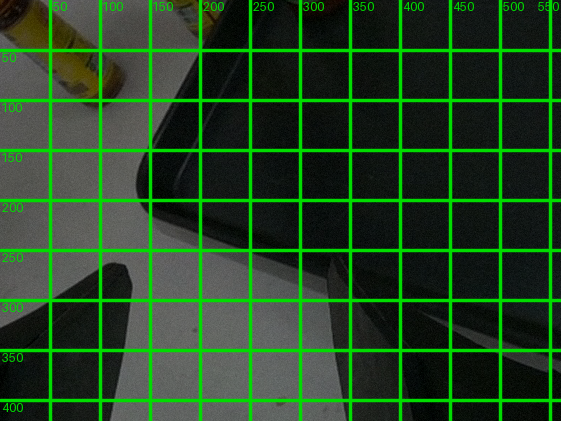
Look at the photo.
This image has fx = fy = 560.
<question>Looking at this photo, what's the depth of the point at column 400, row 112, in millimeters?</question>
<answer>330</answer>
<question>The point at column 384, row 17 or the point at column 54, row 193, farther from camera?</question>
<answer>point at column 54, row 193</answer>
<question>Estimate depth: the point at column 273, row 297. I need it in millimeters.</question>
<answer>317</answer>
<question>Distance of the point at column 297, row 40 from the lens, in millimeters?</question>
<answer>394</answer>
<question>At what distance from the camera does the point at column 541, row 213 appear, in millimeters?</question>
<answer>270</answer>
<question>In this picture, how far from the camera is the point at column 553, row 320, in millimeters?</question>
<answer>249</answer>
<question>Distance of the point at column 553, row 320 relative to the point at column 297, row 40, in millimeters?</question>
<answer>245</answer>
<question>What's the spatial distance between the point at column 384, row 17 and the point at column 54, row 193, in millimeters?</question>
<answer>286</answer>
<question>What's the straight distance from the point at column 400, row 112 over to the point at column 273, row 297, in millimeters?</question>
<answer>130</answer>
